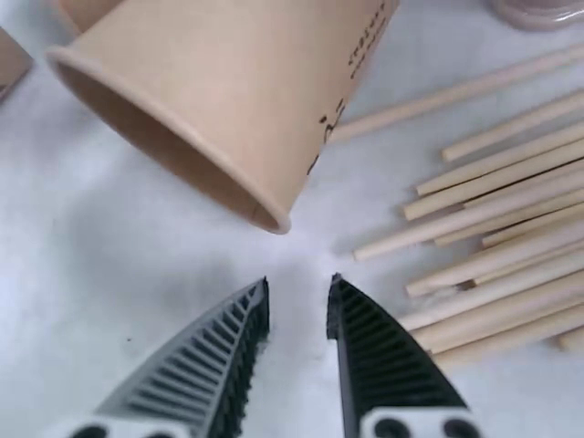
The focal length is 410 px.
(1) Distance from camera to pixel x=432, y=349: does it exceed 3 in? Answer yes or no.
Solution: Yes
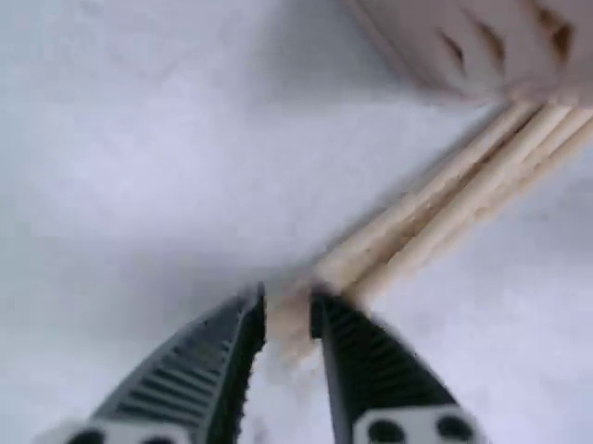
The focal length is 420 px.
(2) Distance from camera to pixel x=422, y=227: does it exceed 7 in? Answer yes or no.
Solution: No
